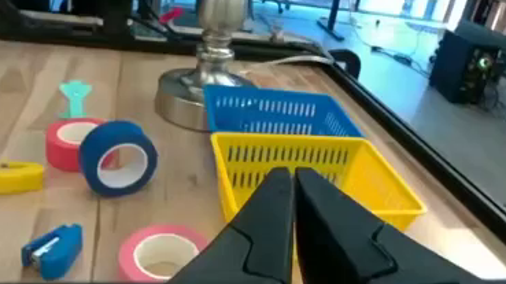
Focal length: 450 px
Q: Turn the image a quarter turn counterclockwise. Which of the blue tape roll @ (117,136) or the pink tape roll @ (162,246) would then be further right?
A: the pink tape roll
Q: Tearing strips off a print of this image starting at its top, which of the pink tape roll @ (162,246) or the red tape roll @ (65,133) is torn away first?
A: the red tape roll
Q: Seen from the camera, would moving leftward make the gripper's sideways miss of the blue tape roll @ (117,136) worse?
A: no
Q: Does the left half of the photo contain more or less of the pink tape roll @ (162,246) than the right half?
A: more
